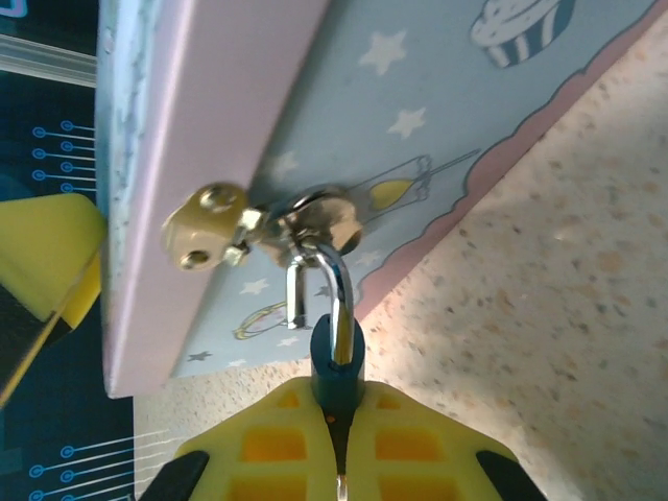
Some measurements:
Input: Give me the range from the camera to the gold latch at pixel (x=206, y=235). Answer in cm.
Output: 6.7 cm
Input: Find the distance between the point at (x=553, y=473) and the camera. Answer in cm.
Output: 8.4 cm
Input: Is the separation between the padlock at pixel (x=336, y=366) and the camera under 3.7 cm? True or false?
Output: False
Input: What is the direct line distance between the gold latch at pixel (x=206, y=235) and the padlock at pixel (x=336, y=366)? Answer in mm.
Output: 34 mm
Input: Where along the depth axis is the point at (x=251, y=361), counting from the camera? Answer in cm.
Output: 13.9 cm
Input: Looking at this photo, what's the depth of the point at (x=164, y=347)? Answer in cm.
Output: 10.1 cm
